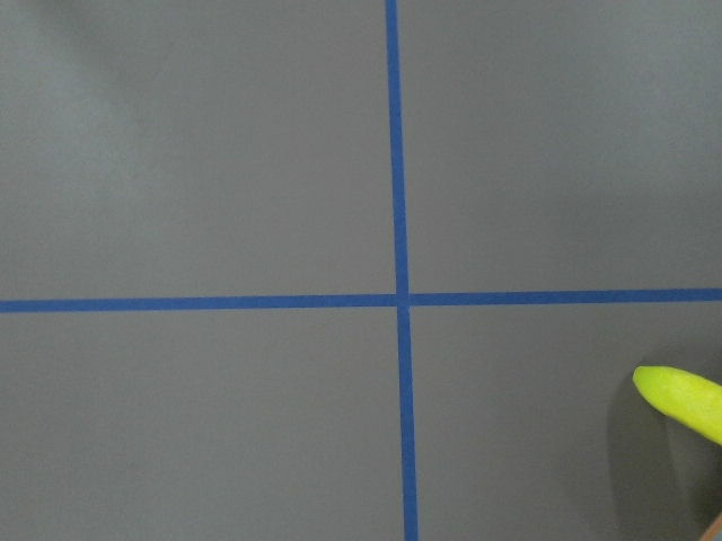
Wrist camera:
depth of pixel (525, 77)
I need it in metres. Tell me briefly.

0.434 meters, roughly.

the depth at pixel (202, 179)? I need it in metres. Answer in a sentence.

The camera is 0.420 meters from pixel (202, 179).

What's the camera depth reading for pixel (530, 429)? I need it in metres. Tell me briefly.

0.387 meters, roughly.

